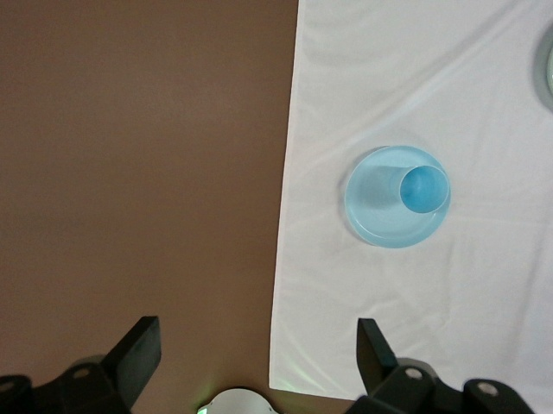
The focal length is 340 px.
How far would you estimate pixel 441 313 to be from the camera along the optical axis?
2.106 feet

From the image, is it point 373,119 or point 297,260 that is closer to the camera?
point 373,119

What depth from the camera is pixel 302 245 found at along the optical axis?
62.8 centimetres

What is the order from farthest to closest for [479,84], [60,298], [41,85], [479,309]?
[60,298]
[479,309]
[41,85]
[479,84]

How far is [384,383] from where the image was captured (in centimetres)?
10.1

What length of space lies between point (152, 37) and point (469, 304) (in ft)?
2.47

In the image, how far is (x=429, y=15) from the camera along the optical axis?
1.761ft

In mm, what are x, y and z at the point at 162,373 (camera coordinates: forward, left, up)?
(703, 248, -344)

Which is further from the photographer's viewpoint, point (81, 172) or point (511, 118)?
point (81, 172)

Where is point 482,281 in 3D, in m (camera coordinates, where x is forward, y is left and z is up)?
(0.625, -0.383, -0.134)

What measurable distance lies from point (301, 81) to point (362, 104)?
11.1cm

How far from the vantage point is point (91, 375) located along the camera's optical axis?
0.10 m

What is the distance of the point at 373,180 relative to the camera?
0.59m

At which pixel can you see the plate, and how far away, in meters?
(371, 213), 0.605 meters

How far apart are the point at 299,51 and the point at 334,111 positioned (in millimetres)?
116

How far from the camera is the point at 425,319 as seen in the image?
64.6cm

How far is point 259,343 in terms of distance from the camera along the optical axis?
0.68m

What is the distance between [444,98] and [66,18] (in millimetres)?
656
